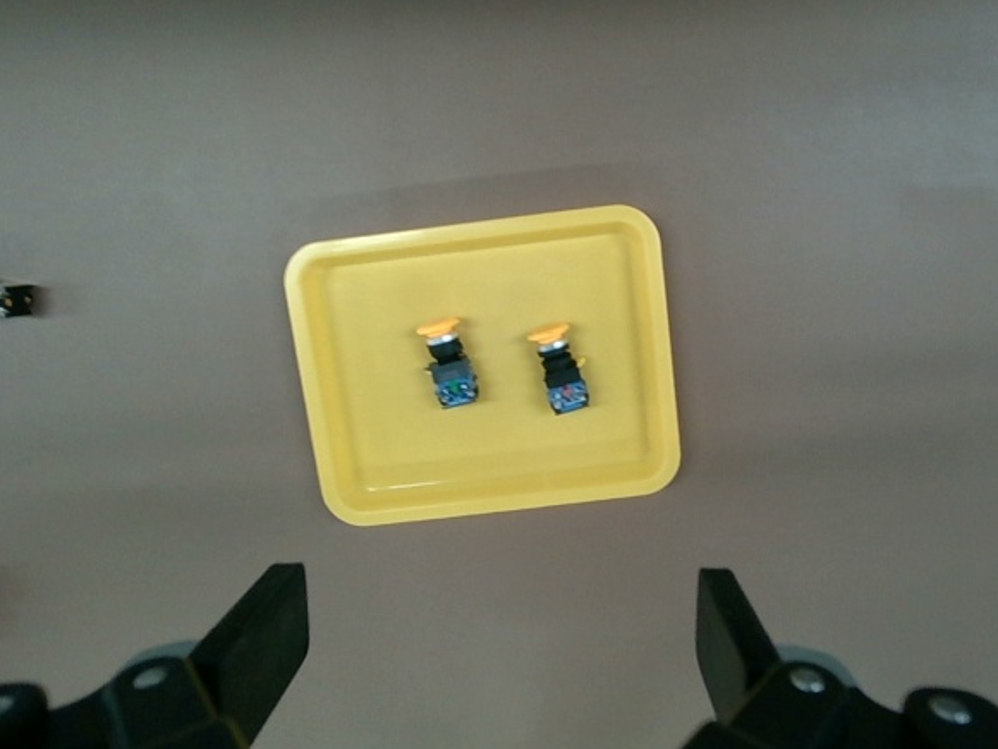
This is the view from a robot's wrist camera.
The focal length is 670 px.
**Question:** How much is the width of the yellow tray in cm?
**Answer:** 33.2 cm.

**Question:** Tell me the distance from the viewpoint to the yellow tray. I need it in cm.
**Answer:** 64.1 cm.

